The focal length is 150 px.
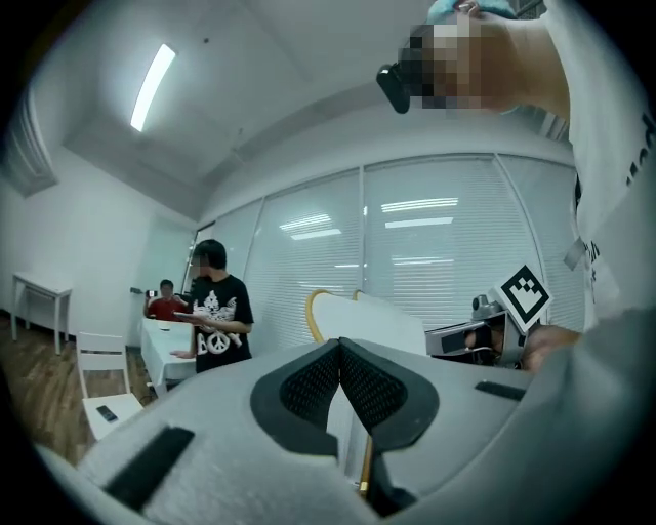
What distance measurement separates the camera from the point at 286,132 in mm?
1765

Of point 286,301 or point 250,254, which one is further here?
point 250,254

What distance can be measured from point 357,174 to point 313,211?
458 millimetres

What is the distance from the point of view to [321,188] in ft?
4.038

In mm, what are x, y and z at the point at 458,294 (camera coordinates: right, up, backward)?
(631, -165, -644)

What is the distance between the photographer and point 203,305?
791 mm

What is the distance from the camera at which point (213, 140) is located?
1688mm

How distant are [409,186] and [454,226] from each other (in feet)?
1.313

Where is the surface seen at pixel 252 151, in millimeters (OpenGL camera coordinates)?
(-1285, 1786, -2029)

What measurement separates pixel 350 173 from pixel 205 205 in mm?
3023

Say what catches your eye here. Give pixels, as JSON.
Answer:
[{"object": "slippers", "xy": [359, 314]}]

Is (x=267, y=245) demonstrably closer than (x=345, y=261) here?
No

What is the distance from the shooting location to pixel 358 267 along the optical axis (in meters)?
0.895

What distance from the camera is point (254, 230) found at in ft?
4.686

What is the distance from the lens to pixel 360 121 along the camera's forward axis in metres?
1.341

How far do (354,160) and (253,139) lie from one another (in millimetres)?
1798

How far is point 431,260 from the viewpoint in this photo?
750 millimetres

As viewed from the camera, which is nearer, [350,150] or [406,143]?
[406,143]
